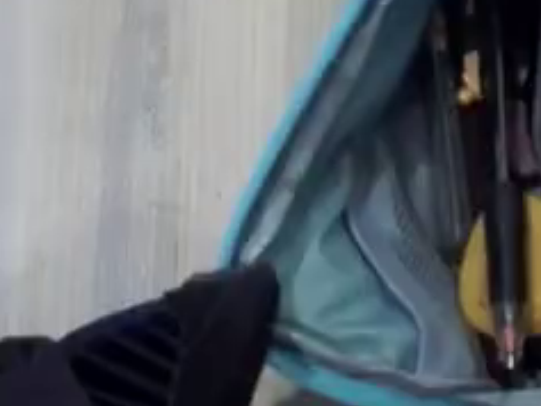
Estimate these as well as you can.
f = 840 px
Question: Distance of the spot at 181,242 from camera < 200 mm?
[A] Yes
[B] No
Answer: [B] No

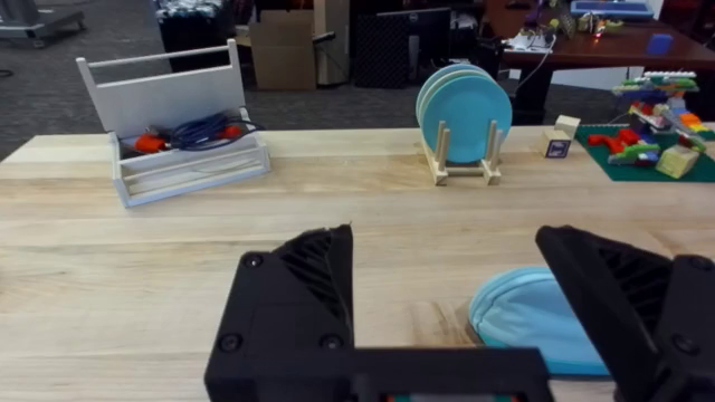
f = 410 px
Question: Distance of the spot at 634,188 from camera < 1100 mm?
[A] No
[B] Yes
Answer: [B] Yes

